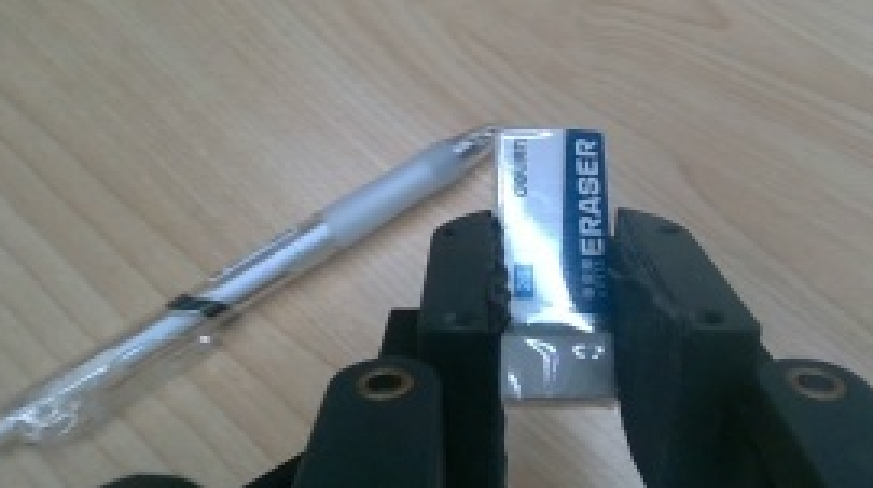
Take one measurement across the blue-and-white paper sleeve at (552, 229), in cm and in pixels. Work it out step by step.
Physical size ≈ 3.6 cm
Edges: (550, 129), (557, 397)
Size in pixels = √((557 - 550)² + (397 - 129)²) = 268 px
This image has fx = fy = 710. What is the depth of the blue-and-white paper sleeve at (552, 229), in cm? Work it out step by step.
Distance = focal length · physical size / size in pixels = 710 · 3.6 / 268 = 9.5 cm
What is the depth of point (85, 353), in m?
0.17
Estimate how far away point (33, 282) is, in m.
0.19
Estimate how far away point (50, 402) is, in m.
0.16
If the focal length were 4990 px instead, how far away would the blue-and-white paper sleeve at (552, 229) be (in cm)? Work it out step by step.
Distance = focal length · physical size / size in pixels = 4990 · 3.6 / 268 = 67.0 cm
